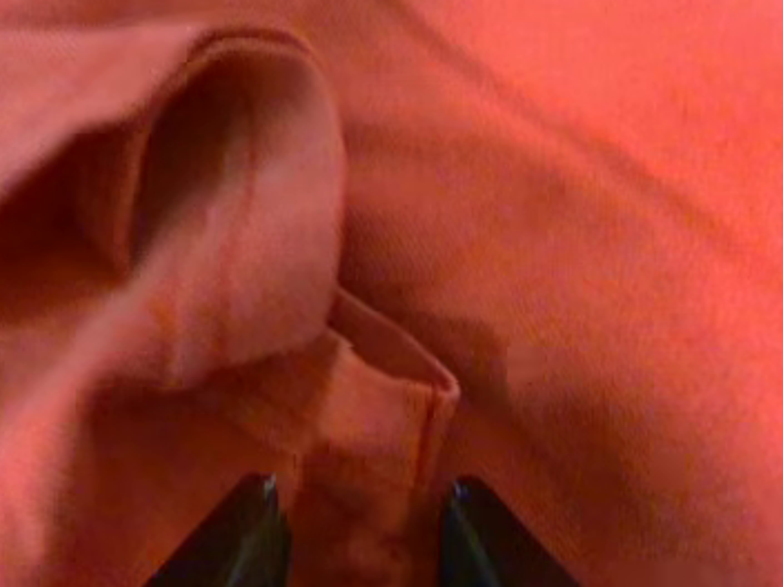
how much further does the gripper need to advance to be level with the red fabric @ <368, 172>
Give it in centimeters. 3.6 centimeters.
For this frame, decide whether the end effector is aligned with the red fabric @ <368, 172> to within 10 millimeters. No.
